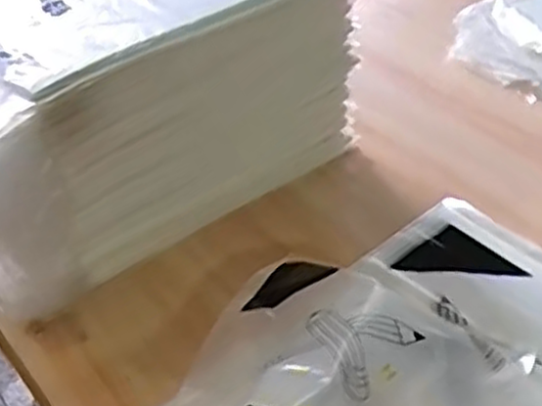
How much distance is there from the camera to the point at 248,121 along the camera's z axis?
0.80 meters

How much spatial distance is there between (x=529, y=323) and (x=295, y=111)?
1.076 feet

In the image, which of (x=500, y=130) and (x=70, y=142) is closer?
(x=70, y=142)

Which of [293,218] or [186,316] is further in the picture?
[293,218]

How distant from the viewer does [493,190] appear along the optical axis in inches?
35.71

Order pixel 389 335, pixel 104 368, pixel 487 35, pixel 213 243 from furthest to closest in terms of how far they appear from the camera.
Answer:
1. pixel 487 35
2. pixel 213 243
3. pixel 104 368
4. pixel 389 335

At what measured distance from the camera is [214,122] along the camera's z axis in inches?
29.96

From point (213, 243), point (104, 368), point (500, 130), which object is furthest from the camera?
point (500, 130)

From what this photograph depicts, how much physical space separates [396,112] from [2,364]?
1.13 meters

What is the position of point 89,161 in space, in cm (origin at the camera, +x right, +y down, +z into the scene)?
(-16.4, -3.7, 66.9)

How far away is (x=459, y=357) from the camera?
63.6 centimetres

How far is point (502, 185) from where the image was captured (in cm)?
90.8

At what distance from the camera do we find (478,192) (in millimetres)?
906

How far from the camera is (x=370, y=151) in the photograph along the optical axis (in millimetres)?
937

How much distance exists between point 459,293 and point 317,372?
309 mm

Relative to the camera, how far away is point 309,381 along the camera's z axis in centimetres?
50.9

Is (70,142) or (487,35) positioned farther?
(487,35)

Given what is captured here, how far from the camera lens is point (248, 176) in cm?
85.1

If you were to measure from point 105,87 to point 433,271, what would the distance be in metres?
0.39

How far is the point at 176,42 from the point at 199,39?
0.080 ft

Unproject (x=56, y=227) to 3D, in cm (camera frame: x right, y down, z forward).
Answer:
(-19.9, 2.2, 67.8)

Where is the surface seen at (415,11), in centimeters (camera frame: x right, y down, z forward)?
(23.5, -31.4, 130.1)

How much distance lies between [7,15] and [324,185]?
0.40m
